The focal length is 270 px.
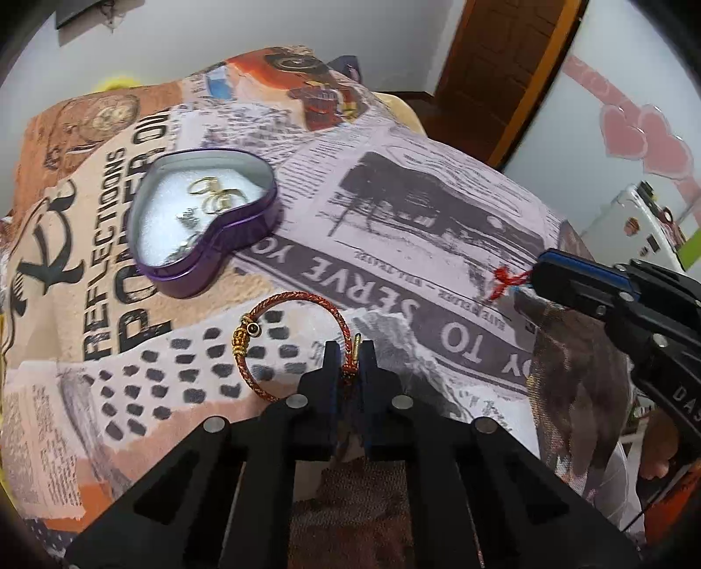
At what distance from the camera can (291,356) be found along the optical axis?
12.3cm

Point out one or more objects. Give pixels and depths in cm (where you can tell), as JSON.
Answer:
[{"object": "purple heart-shaped tin", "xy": [205, 223], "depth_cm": 13.1}, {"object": "wooden door", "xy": [504, 66]}, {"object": "bedspread", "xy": [416, 210], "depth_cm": 17.9}]

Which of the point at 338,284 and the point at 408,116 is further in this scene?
the point at 408,116

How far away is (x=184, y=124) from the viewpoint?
0.20 meters

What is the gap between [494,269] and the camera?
0.15m

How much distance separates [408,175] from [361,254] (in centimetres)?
9.2

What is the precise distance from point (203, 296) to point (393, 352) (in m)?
0.11

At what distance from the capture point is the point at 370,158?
0.685ft

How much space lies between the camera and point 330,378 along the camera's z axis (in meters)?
0.09

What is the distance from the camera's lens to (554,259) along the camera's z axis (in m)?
0.10

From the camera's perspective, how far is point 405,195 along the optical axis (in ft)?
0.61

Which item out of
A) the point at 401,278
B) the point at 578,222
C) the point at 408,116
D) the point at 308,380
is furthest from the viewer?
the point at 578,222

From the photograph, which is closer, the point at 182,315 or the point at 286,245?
the point at 182,315

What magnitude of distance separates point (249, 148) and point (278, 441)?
23.1 cm

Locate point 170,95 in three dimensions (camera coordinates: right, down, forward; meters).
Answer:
(-0.376, -0.388, 0.361)

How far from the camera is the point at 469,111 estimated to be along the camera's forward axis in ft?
4.89

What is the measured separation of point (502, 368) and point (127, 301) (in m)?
0.22

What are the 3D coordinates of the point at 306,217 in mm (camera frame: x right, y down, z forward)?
(-30, -43, 175)
